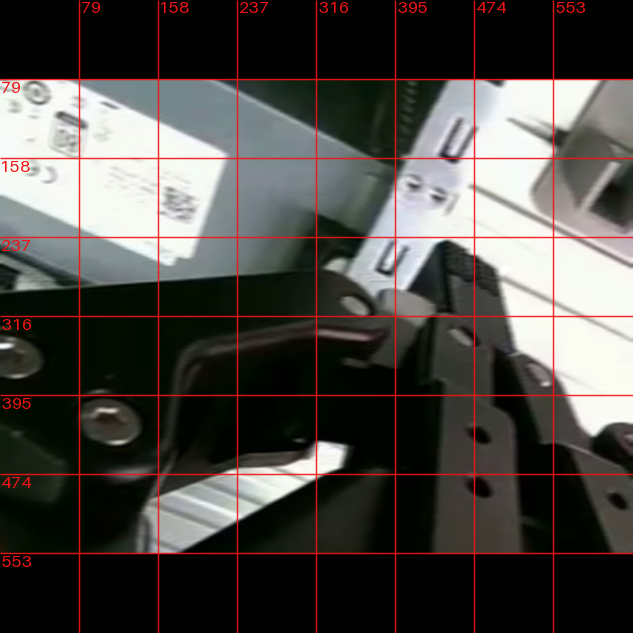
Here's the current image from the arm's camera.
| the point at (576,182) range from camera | 32.4 centimetres |
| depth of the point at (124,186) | 21.5 centimetres |
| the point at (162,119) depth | 20.3 centimetres |
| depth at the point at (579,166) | 32.5 centimetres |
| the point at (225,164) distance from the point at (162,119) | 2.0 centimetres |
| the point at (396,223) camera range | 19.1 centimetres |
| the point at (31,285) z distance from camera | 23.0 centimetres |
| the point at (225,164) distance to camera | 20.7 centimetres |
